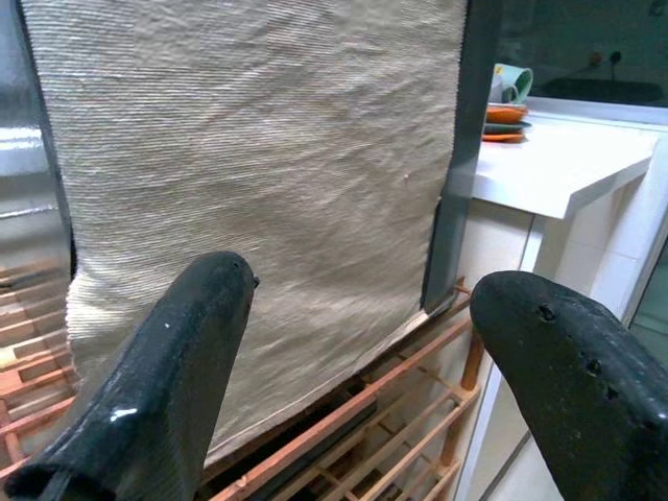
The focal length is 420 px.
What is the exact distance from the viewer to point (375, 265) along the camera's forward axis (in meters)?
0.351

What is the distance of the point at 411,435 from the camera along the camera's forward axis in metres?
0.595

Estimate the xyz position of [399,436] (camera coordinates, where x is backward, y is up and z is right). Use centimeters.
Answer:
(-55.5, -25.3, 9.0)

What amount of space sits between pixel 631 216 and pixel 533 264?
1.582 ft

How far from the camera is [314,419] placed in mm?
380

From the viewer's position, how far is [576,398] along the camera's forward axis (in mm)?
67

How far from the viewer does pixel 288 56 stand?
0.231 m

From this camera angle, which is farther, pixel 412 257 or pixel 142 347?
pixel 412 257

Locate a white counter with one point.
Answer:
[565,157]

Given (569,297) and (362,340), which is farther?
(362,340)

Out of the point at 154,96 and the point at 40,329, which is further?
the point at 40,329

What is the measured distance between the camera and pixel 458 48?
345 millimetres

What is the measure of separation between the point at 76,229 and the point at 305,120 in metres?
0.136

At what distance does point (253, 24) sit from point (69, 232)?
0.454 ft

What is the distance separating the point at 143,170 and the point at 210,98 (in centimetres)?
4.9

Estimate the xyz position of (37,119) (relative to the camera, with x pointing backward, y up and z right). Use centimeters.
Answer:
(-19.2, 6.0, -13.7)

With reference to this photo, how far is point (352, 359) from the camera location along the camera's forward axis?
365 millimetres

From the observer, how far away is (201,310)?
7.1cm
